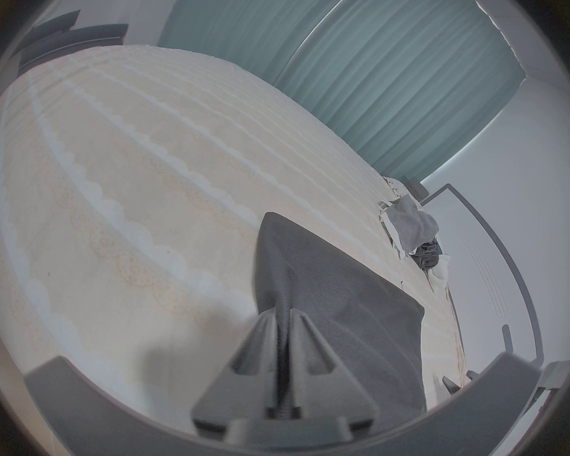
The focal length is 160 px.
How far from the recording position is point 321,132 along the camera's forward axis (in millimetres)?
654

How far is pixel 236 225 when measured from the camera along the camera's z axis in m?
0.135

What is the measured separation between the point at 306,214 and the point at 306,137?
34.1 cm

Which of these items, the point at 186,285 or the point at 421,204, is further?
the point at 421,204

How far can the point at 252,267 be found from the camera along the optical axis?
12.2 cm

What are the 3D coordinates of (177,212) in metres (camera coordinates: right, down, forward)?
(-0.082, -0.012, 0.109)

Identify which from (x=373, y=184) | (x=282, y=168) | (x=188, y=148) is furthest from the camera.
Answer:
(x=373, y=184)

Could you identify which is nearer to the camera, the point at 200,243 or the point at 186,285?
the point at 186,285

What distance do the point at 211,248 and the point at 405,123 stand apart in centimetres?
175.3

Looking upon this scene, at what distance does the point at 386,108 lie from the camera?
1041 millimetres

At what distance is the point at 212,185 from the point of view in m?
0.142

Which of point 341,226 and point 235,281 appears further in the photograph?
point 341,226

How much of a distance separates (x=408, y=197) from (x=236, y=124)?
51.9 centimetres

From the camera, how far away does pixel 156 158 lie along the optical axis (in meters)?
0.119

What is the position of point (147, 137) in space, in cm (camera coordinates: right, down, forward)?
(-14.4, -9.6, 12.2)

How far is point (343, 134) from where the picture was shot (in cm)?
131.0

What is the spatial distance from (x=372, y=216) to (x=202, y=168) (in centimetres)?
38.4

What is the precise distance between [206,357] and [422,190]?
1.849 metres

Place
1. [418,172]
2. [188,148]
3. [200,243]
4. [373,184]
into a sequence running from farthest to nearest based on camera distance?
[418,172] → [373,184] → [188,148] → [200,243]

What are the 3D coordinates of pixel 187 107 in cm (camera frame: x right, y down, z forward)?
(-14.9, -18.7, 18.9)

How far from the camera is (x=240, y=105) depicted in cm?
30.2

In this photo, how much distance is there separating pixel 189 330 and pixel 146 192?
4.16 inches

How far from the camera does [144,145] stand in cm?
11.6
